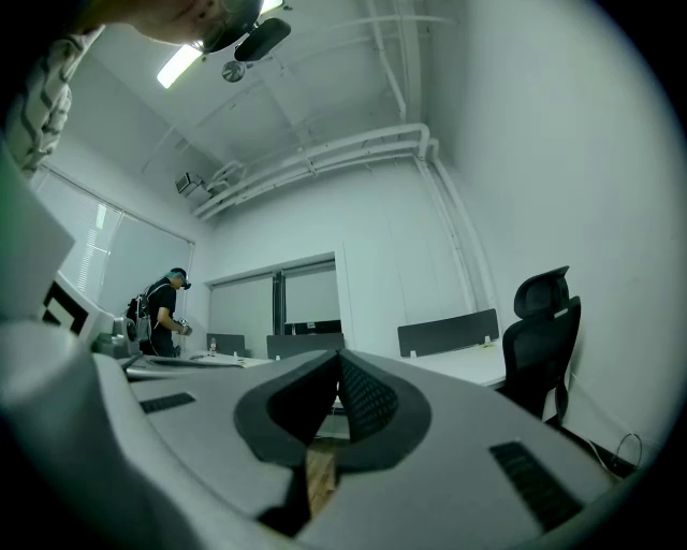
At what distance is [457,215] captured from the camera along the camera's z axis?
4.422 ft

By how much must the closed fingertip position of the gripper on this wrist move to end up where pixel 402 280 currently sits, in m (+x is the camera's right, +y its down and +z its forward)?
(0.534, 0.029, 1.252)

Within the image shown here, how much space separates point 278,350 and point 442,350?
1.411 m

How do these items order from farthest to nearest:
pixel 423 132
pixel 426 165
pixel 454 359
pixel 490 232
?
pixel 426 165 → pixel 423 132 → pixel 490 232 → pixel 454 359

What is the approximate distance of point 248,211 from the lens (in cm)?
218.9

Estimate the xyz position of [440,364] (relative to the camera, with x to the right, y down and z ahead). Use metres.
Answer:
(0.610, 0.574, 0.826)

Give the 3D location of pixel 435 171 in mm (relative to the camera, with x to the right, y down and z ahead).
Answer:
(1085, -1158, 1547)

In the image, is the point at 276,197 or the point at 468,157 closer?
the point at 468,157

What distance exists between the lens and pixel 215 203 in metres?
1.964

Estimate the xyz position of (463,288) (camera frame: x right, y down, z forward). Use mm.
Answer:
(993, 139, 1139)

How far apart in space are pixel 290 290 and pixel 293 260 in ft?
1.184

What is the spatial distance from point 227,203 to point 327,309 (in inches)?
79.01

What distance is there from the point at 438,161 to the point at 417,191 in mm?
527

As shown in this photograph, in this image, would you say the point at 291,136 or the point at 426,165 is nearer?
the point at 426,165

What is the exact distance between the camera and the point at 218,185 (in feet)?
6.173

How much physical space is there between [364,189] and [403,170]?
53.0 centimetres

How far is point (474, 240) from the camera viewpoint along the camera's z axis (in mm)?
1185

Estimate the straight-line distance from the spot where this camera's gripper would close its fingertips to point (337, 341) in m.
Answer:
1.291

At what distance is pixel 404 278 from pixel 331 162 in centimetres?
147.7

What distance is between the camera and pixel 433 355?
40.73 inches

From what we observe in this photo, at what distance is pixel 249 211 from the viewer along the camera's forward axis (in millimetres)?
2182

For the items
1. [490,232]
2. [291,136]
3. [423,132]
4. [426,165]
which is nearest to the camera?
[490,232]

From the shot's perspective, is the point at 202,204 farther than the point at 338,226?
Yes

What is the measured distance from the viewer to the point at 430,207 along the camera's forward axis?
1448 mm

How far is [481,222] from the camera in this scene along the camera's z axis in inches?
47.44

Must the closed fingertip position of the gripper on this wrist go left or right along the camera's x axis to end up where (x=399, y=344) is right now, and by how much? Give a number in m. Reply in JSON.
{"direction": "right", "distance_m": 0.450}

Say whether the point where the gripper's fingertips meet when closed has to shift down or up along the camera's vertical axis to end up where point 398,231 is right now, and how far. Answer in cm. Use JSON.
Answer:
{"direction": "up", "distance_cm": 43.5}
